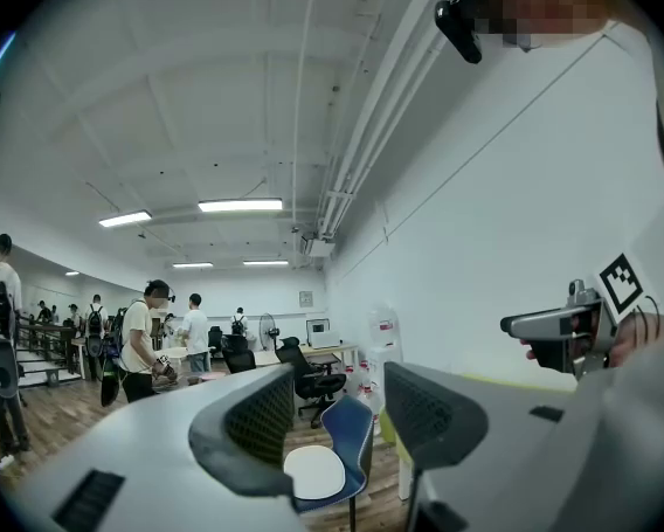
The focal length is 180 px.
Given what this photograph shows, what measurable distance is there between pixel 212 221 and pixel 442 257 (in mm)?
4240

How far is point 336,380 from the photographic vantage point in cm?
199.5

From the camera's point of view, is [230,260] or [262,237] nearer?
[262,237]

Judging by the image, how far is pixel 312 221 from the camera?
158.22 inches

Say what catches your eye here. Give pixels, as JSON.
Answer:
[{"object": "cushion", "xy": [317, 474]}]

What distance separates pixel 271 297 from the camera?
231.58 inches

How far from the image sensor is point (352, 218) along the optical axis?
3.524 m

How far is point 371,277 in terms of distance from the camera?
2.698 meters

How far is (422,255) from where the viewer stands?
1540 mm

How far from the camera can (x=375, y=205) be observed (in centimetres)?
248.0

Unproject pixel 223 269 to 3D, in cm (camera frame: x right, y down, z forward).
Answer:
(-382.0, 9.3, 574.9)

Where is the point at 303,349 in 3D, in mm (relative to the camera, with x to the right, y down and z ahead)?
(-534, 1514, 3018)

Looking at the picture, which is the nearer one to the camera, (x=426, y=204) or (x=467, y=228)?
(x=467, y=228)

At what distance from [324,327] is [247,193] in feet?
10.210

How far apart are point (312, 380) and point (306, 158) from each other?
3.286 m

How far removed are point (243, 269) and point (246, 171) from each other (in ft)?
12.872

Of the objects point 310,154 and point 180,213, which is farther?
point 180,213

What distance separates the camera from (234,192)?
3.204 meters
